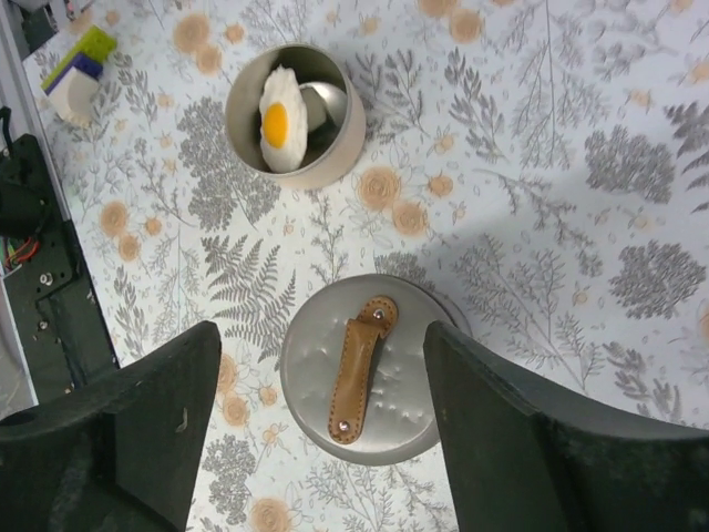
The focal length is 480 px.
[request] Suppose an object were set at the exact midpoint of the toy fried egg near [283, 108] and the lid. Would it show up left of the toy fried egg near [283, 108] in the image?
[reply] no
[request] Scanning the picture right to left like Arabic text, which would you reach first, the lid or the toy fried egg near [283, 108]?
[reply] the lid
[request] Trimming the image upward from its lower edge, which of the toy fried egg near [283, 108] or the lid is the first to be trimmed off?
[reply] the lid
